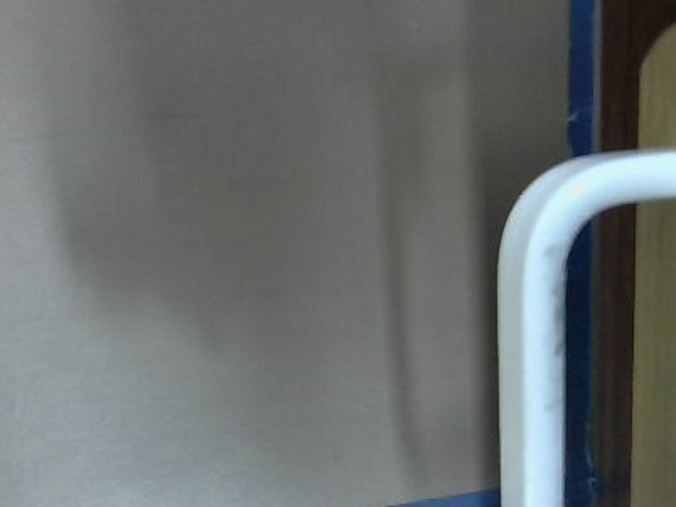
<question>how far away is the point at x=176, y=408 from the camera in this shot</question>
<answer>27.5 cm</answer>
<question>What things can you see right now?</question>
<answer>I can see a white bent bar, a greyish-brown surface with shadows on it, blue edging, a dark brown strip and a tan panel.</answer>
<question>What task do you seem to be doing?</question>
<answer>I can't tell what the task is, as no action is clearly under way in this view.</answer>
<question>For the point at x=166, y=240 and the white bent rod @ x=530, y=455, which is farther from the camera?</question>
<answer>the point at x=166, y=240</answer>
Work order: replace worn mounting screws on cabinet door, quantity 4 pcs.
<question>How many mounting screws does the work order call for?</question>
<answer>The work order calls for 4 pcs.</answer>
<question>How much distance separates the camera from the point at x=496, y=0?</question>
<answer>27.8 cm</answer>
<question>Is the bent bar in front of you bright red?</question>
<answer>No, the bent bar is white.</answer>
